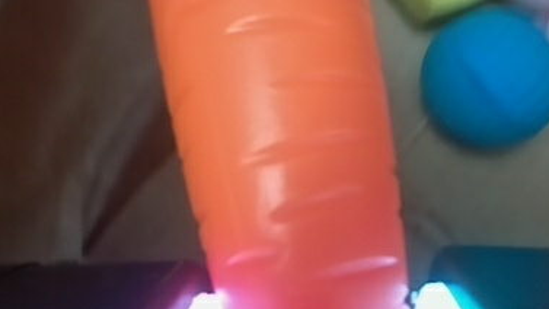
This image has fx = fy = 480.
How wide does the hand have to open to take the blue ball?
Approx. 3.9 cm
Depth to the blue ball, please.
Approx. 12.8 cm
